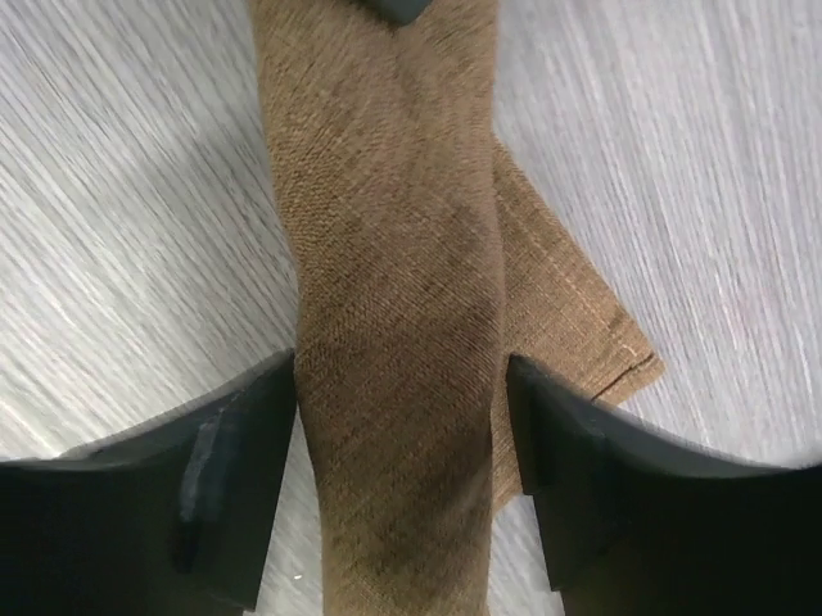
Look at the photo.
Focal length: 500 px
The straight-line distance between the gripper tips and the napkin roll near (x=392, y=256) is 1.9in.
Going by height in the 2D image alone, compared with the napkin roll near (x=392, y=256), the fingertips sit lower.
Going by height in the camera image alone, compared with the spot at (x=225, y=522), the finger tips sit higher.
